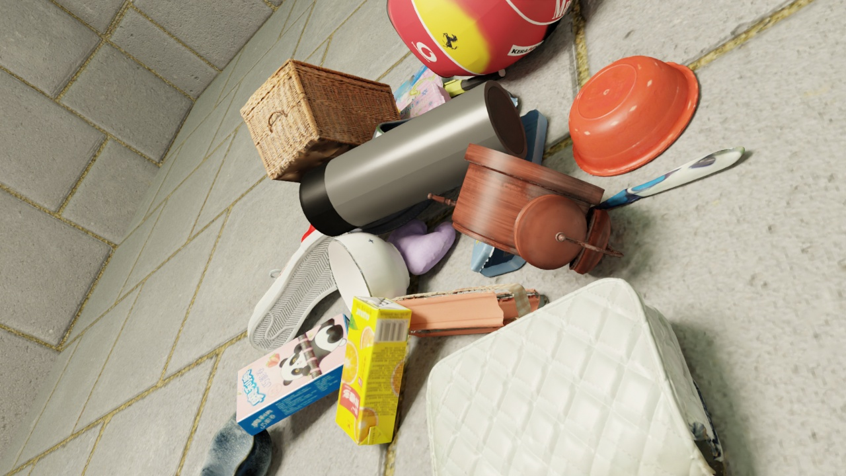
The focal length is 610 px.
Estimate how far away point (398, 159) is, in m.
0.597
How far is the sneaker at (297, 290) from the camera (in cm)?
84.2
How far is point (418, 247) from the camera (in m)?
0.699
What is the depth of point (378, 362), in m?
0.580
